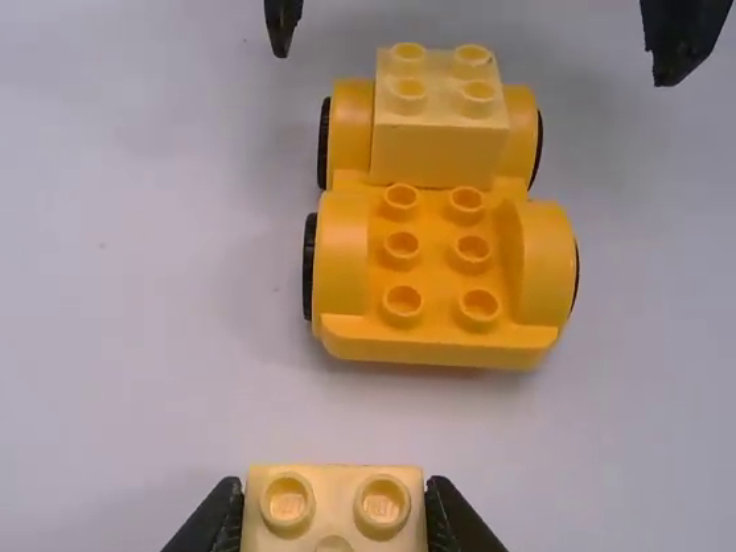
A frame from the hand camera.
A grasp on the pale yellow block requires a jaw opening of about 1.3 inches.
